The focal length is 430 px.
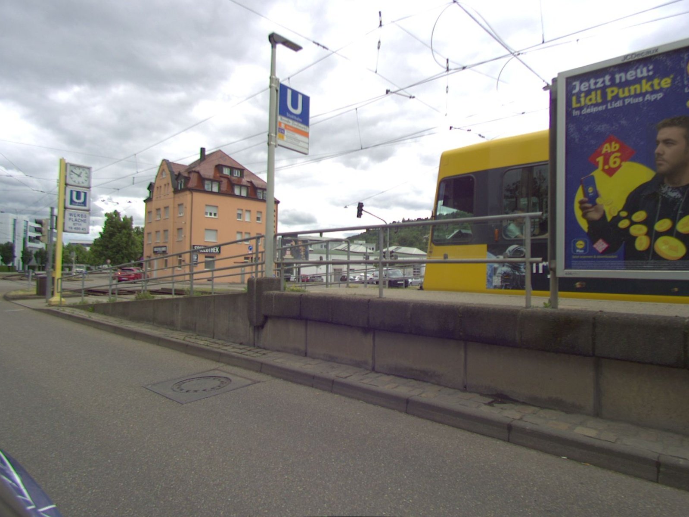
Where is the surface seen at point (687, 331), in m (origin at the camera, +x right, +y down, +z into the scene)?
(2.49, 0.52, 3.07)

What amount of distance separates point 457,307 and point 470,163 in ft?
12.0

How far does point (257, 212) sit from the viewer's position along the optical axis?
207 ft

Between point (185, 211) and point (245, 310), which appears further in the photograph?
point (185, 211)

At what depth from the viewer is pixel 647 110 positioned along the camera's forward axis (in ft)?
11.5

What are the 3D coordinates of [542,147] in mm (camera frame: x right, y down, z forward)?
(2949, -1603, 6334)

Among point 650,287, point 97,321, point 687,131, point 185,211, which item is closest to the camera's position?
point 687,131

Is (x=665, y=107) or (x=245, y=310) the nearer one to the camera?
(x=665, y=107)

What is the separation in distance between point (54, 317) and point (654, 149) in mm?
13017

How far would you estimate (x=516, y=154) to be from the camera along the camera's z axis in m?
6.62

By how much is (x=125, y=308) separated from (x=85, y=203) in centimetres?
693

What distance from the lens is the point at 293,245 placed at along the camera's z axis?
174 feet

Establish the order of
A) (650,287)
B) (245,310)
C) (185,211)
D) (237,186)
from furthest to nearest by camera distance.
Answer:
1. (237,186)
2. (185,211)
3. (245,310)
4. (650,287)

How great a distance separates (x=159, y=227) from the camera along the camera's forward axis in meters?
61.7

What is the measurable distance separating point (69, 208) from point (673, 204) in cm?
1651

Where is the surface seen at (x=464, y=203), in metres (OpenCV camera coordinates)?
(2.32, -1.03, 8.27)

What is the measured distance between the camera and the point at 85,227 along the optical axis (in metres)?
15.1

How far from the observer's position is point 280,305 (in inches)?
242

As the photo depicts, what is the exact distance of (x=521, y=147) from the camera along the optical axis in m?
6.56

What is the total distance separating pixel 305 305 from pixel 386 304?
4.44ft

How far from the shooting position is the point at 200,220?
187 feet

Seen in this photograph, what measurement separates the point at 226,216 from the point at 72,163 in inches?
1789
